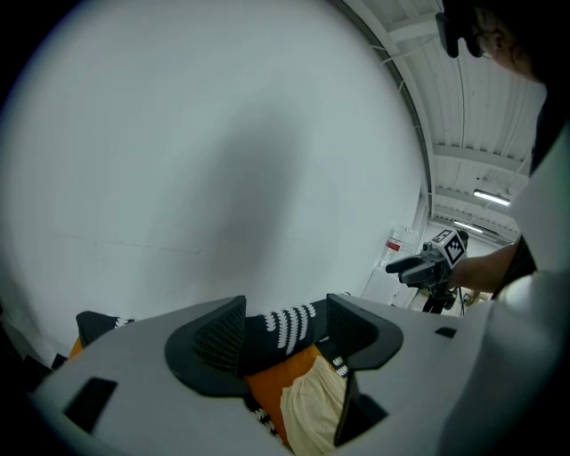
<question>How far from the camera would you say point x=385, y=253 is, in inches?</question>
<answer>46.8</answer>
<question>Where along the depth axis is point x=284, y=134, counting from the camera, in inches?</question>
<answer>16.2</answer>
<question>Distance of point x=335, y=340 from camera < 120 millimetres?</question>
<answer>yes</answer>
